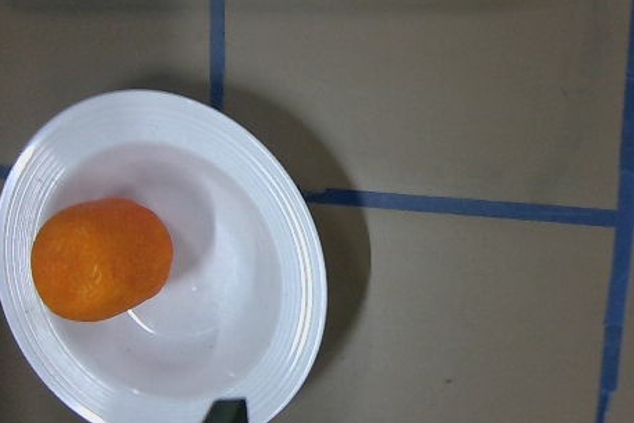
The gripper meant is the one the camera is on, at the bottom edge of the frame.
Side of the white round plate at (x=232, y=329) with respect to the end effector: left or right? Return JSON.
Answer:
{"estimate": "left"}
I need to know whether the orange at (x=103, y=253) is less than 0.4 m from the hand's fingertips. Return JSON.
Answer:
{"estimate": true}
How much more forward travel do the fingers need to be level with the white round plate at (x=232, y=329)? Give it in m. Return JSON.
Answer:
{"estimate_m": 0.242}
